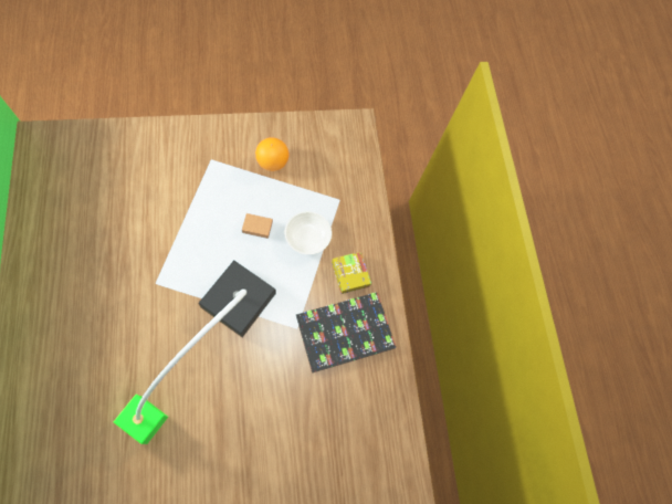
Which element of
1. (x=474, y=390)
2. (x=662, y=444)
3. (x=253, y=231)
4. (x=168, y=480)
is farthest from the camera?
(x=662, y=444)

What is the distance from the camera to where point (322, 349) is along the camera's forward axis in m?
1.140

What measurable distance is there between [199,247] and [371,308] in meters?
0.424

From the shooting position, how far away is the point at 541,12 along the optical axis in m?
2.406

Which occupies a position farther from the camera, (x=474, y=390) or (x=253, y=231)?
(x=474, y=390)

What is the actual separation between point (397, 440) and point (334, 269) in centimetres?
39.8

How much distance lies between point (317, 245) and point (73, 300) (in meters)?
0.555

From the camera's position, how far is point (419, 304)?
185.8 centimetres

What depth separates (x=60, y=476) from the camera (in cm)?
101.6

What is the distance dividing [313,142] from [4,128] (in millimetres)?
729

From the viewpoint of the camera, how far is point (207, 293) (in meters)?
1.124

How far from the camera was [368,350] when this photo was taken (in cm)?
114.9

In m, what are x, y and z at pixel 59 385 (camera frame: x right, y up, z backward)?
(-0.575, -0.277, -1.074)

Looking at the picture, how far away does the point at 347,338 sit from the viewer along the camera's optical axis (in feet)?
3.785

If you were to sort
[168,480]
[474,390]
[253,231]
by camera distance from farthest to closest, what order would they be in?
[474,390]
[253,231]
[168,480]

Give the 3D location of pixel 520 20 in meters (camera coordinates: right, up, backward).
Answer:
(0.835, 1.051, -2.377)

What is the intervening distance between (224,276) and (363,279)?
310 millimetres

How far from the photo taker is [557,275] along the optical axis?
1.949 meters

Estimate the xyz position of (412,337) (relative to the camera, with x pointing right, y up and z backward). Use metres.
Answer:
(0.267, -0.298, -1.813)

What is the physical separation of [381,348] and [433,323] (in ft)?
2.212

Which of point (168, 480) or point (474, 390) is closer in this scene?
point (168, 480)

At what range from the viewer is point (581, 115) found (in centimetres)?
222.1
